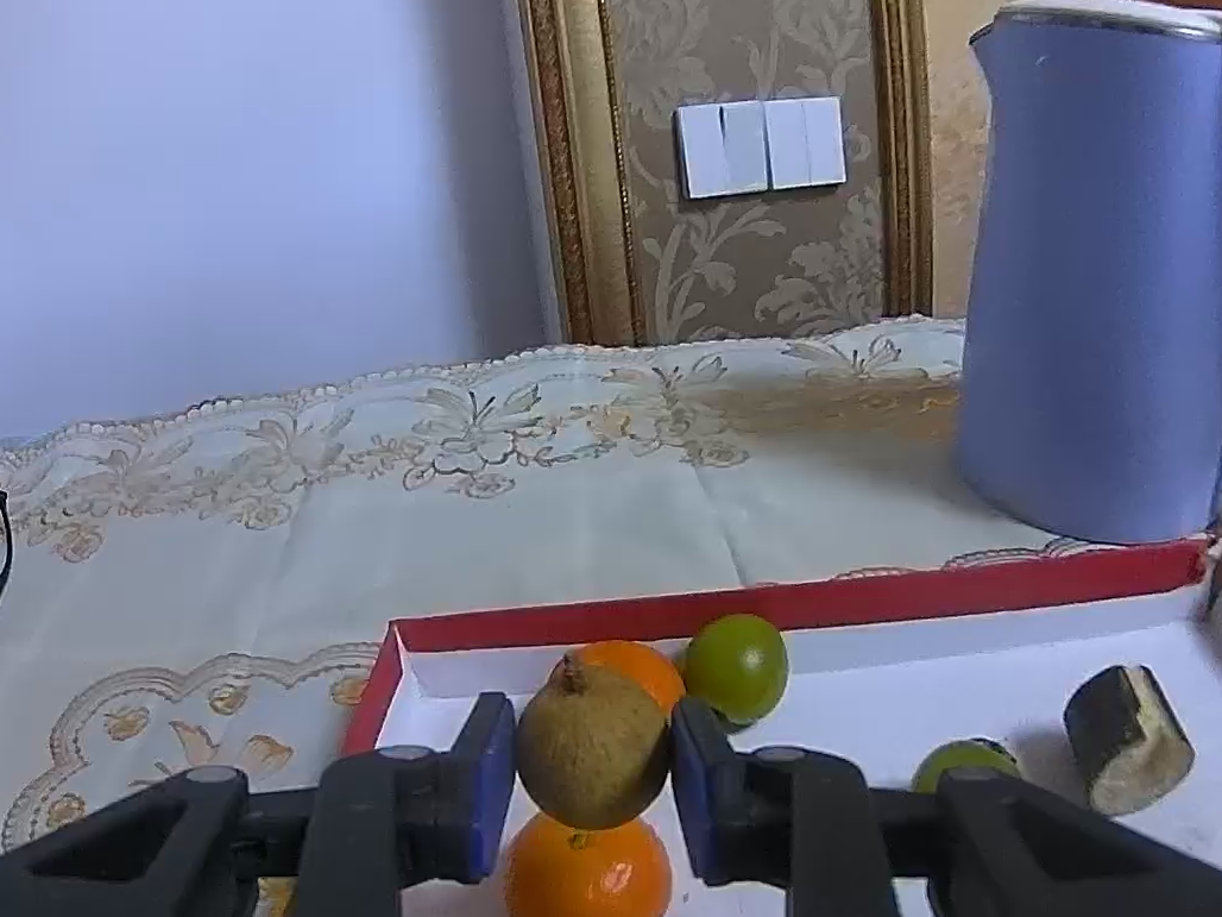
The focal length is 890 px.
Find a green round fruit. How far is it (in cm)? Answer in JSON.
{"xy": [738, 669], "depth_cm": 27.1}
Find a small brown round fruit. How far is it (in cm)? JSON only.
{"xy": [593, 752], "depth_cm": 13.3}
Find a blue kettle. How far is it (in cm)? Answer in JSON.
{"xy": [1116, 270], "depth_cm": 30.2}
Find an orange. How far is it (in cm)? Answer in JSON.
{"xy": [587, 883], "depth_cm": 20.0}
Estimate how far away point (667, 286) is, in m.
0.85
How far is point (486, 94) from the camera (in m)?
0.81
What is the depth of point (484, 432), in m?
0.51
